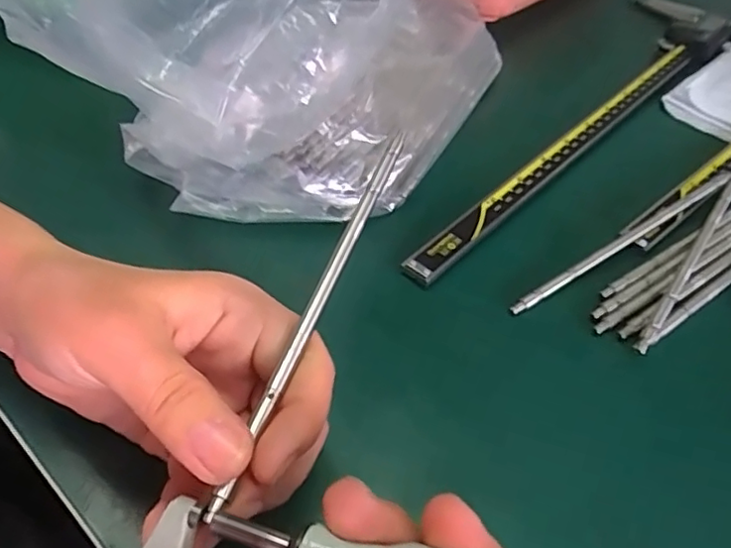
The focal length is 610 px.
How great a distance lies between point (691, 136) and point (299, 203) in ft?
0.833

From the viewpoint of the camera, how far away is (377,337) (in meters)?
0.275

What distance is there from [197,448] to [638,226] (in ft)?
0.818

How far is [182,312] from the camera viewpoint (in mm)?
189

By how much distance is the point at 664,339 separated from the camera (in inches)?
10.75

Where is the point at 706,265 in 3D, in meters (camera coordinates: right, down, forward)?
(0.168, -0.004, 0.304)

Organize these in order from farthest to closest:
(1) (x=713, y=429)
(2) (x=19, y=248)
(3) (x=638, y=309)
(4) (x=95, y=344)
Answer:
(3) (x=638, y=309) → (1) (x=713, y=429) → (2) (x=19, y=248) → (4) (x=95, y=344)

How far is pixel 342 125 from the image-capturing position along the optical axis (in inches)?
10.53

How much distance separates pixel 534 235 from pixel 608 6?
28.9 cm

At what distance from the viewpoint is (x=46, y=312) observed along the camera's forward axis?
6.95 inches

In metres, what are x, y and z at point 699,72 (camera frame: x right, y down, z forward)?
(0.232, -0.140, 0.429)

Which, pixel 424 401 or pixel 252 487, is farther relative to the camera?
pixel 424 401

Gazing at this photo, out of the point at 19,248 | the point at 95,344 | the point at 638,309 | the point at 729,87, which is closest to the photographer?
the point at 95,344

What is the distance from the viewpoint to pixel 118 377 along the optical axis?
0.167m

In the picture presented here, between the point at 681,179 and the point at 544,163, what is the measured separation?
7.9 cm

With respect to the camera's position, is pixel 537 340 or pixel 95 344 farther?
pixel 537 340

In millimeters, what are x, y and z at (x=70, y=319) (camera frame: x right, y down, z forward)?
(-85, 13, 172)

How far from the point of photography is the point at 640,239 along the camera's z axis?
310 mm

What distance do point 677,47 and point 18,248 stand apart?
1.445ft

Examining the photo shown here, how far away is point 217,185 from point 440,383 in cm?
14.0

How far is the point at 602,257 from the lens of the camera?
0.298m

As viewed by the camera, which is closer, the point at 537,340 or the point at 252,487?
the point at 252,487

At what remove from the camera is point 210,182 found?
0.953 feet
